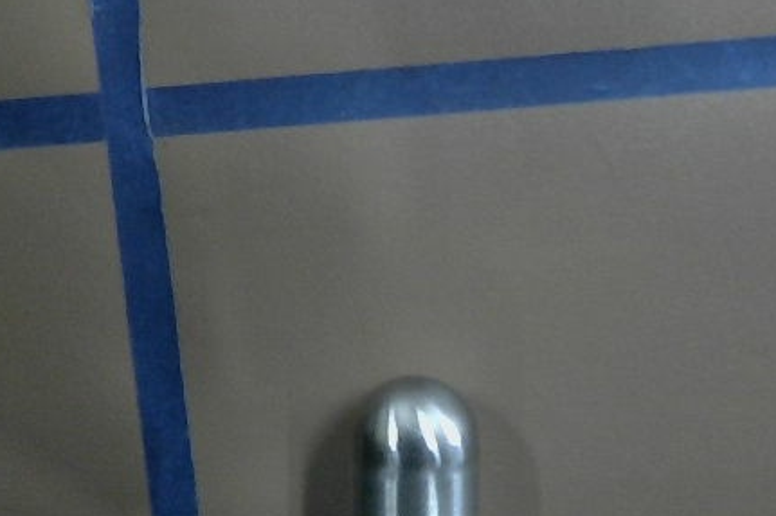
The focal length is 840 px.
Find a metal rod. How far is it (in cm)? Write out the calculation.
Pixel: (416, 434)
Opposite edges: (360, 479), (474, 481)
Apparent size = √((474 - 360)² + (481 - 479)²) = 114 px
Real size ≈ 2.1 cm
Depth = focal length × real size / apparent size = 840 × 2.1 / 114 = 15.5 cm
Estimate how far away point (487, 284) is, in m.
0.165
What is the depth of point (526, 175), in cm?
16.3
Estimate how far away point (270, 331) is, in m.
0.167
